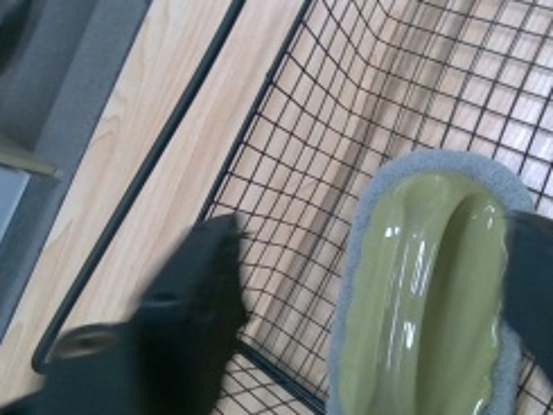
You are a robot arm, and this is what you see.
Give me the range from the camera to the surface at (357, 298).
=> 20.2 centimetres.
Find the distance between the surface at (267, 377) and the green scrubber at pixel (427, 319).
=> 11.0 centimetres.
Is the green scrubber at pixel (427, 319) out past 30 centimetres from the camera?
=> No.
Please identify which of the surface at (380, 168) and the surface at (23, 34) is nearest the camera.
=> The surface at (380, 168).
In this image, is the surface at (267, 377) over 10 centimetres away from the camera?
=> Yes.
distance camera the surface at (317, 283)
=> 25.4 centimetres.
